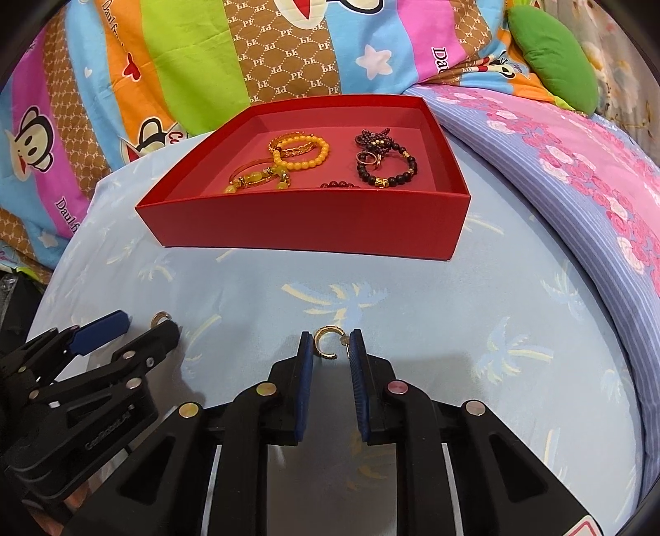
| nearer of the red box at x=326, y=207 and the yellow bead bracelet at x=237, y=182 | the red box |
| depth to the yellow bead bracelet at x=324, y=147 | 253 mm |
